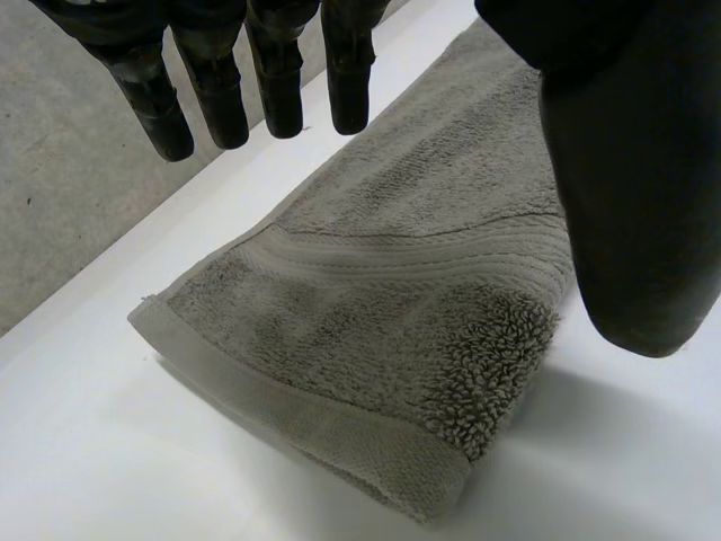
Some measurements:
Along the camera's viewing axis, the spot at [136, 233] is 22.5 inches out.
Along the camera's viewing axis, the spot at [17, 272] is 21.1 inches out.
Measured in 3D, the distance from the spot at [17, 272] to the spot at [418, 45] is 23.1 inches.
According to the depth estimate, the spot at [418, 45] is 23.4 inches from the camera.
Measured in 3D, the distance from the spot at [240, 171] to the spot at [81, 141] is 8.3 inches.
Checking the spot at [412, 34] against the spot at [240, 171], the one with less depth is the spot at [240, 171].
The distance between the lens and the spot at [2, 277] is 20.8 inches.
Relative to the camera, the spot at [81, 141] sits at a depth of 21.8 inches.
